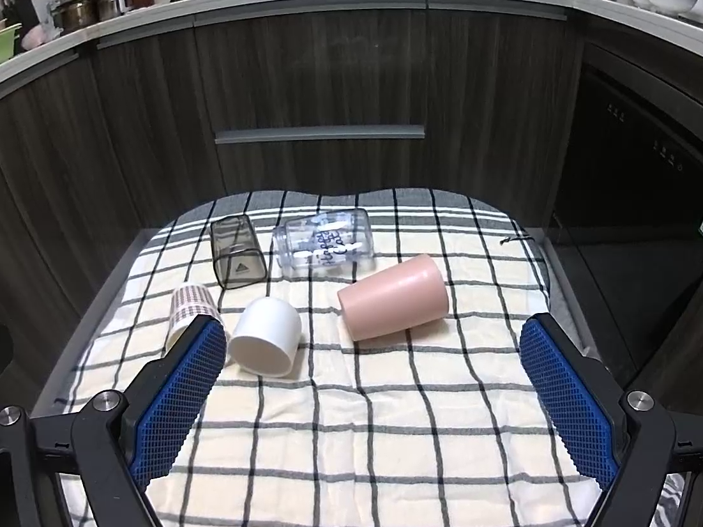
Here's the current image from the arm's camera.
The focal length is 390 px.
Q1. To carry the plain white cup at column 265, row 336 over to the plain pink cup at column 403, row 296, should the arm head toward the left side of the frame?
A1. no

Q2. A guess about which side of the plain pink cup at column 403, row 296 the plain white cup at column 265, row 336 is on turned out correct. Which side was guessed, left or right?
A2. left

